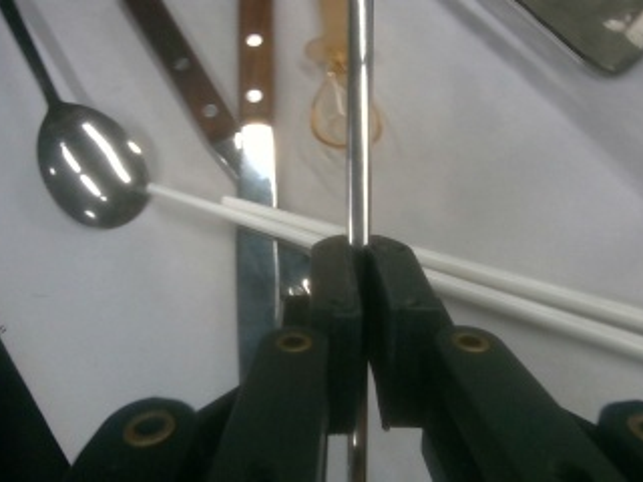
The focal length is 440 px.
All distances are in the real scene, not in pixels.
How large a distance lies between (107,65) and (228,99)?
59 millimetres

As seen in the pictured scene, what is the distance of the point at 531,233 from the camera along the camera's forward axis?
0.16 meters

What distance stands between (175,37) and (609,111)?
0.591ft

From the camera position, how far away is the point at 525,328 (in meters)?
0.15

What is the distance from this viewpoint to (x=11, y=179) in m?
0.18

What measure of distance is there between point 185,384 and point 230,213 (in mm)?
61

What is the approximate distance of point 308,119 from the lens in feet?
0.59

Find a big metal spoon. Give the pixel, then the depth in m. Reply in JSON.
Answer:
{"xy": [89, 175], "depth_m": 0.165}

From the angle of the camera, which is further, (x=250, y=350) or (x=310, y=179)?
(x=310, y=179)

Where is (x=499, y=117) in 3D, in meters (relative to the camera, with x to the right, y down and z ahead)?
(0.071, -0.050, 0.175)

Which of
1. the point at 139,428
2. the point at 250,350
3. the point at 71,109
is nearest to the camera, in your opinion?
the point at 139,428

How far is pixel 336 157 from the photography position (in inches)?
6.81

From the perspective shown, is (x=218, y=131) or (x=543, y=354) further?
(x=218, y=131)

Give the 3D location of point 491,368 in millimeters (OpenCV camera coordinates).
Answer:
(24, 18, 62)

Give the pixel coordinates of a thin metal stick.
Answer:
[356,121]

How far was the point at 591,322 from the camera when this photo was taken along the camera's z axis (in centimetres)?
14.9

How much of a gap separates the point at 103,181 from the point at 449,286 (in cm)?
13.4

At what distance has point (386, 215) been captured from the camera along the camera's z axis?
16.5 centimetres

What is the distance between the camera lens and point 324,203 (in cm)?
16.7
